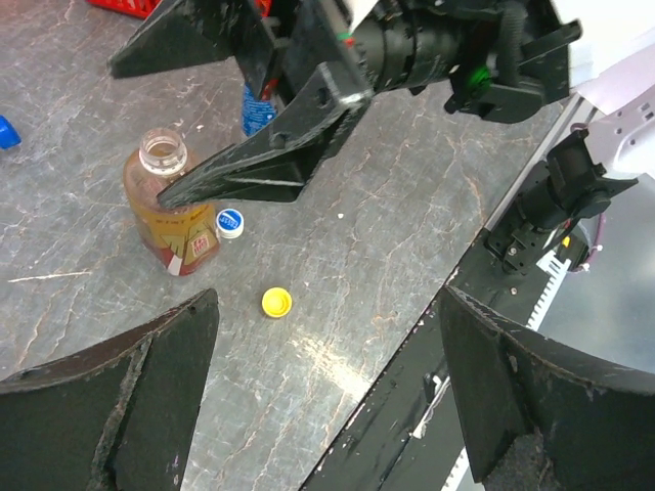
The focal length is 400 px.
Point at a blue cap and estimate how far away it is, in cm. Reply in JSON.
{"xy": [10, 138], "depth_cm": 38.8}
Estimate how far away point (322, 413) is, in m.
0.402
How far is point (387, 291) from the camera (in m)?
0.471
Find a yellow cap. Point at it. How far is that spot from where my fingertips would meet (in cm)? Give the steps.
Where the fingertips would meet: at (328, 299), depth ≈ 14.9 cm
Yellow cap: at (276, 301), depth ≈ 42.5 cm
Ahead = object depth − fingertip depth = 42.5 − 14.9 = 27.6 cm
Right of the fingertips ≈ -5.8 cm
Down from the fingertips ≈ 3.8 cm
Straight-line distance = √(ahead² + right² + down²) = √(27.6² + (-5.8)² + 3.8²) = 28.5 cm
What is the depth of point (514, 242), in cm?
53.1
